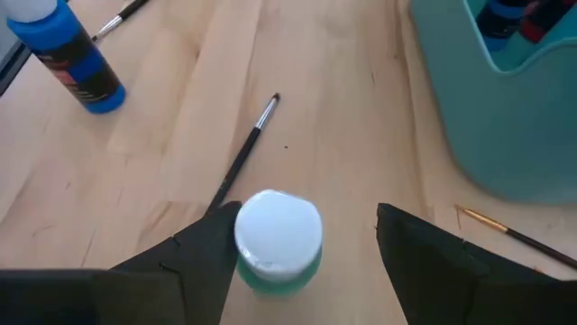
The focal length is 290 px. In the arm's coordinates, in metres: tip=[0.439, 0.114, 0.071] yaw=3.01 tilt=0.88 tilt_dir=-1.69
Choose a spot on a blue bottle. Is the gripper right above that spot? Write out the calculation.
Blue bottle: pixel (77, 62)
Where the gripper would land: (314, 213)
Gap right in the picture ≈ -0.147 m
Gap up in the picture ≈ 0.112 m
Picture right, in the arm's axes = (cos(yaw), sin(yaw)) = (cos(3.01), sin(3.01)) = (-0.991, 0.131)
Picture up, in the arm's axes = (-sin(yaw), cos(yaw)) = (-0.131, -0.991)
Move = gap right × picture right + gap up × picture up = -0.147 × (-0.991, 0.131) + 0.112 × (-0.131, -0.991) = (0.131, -0.130) m
Target = tip + move = (0.439, 0.114) + (0.131, -0.130) = (0.570, -0.016) m
Length of the move = √(0.131² + (-0.130)²) = 0.185 m
Lined up (within 0.02 m)? 0.185 ≥ 0.02, so no
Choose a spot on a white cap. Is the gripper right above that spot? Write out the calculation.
White cap: pixel (277, 236)
Where the gripper would land: (314, 213)
Gap right in the picture ≈ -0.013 m
Gap up in the picture ≈ -0.014 m
Picture right, in the arm's axes = (cos(yaw), sin(yaw)) = (cos(3.01), sin(3.01)) = (-0.991, 0.131)
Picture up, in the arm's axes = (-sin(yaw), cos(yaw)) = (-0.131, -0.991)
Move = gap right × picture right + gap up × picture up = -0.013 × (-0.991, 0.131) + (-0.014) × (-0.131, -0.991) = (0.015, 0.012) m
Target = tip + move = (0.439, 0.114) + (0.015, 0.012) = (0.454, 0.126) m
Length of the move = √(0.015² + 0.012²) = 0.019 m
Lined up (within 0.02 m)? 0.019 < 0.02, so yes
